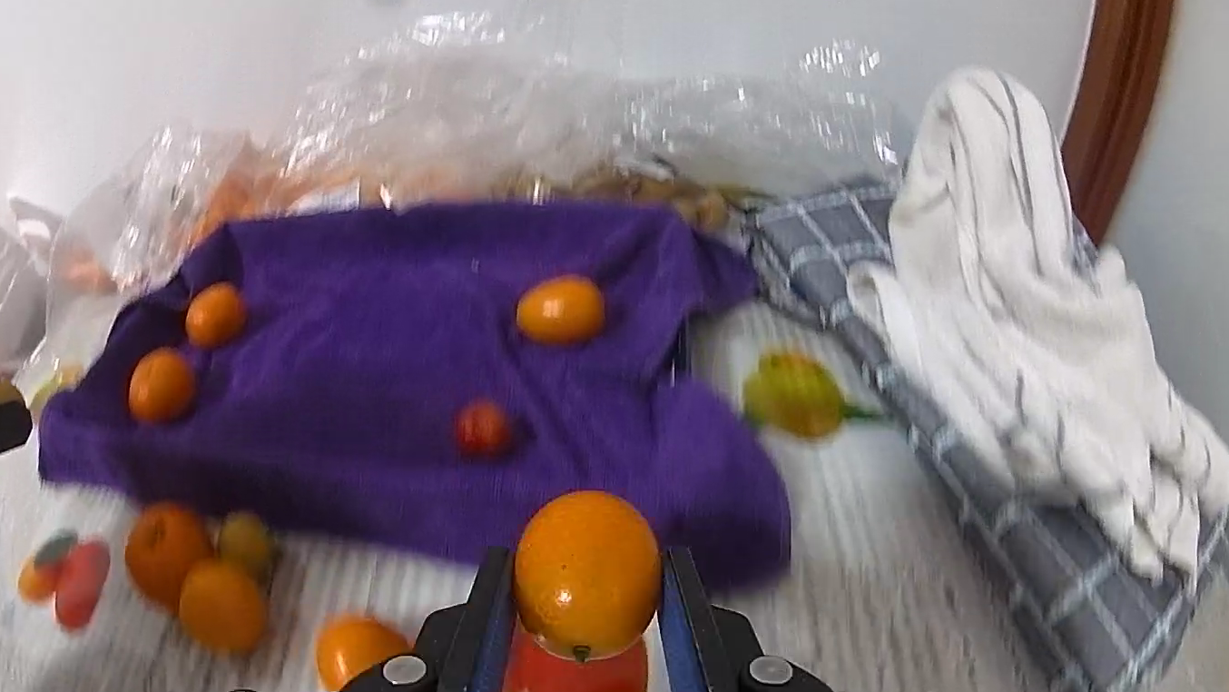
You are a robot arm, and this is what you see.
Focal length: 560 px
more remote of the tangerine at pixel (214,314) and the grey checked towel at pixel (1041,573): The tangerine.
width (the orange at pixel (587,557)): 29 mm.
the orange at pixel (587,557) vs the purple towel at pixel (381,323) closest: The orange.
